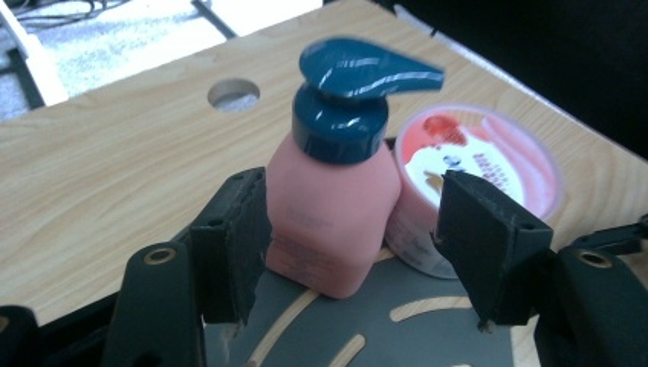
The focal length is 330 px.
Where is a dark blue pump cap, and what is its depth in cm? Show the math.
Position in the image: (353, 72)
Opposite edges: (338, 163), (379, 46)
Span in pixels = √((379 − 338)² + (163 − 46)²) = 124 px
Physical span ≈ 4.4 cm
Depth = focal length × physical span ÷ span in pixels = 330 × 4.4 ÷ 124 = 11.7 cm
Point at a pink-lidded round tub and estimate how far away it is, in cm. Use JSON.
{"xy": [457, 136], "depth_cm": 20.4}
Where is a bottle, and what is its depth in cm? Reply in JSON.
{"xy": [332, 172], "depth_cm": 13.4}
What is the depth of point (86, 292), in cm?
20.4
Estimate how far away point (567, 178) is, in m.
0.288
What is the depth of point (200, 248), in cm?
7.0
